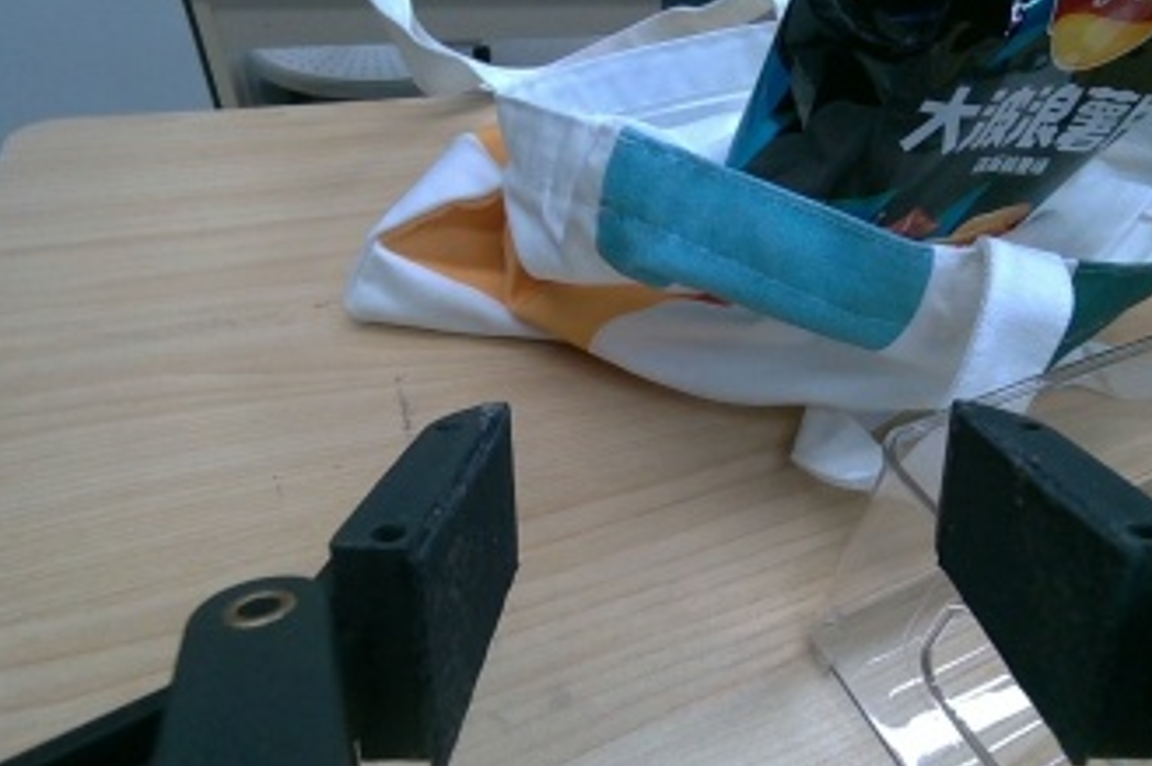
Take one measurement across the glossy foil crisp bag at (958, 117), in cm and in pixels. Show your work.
Actual span ~ 13.4 cm
Opposite edges: (744, 117), (1139, 117)
Span in the image = 1139 - 744 = 395 px
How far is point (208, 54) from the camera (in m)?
1.189
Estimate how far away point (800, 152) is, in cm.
25.1
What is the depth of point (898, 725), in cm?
20.6
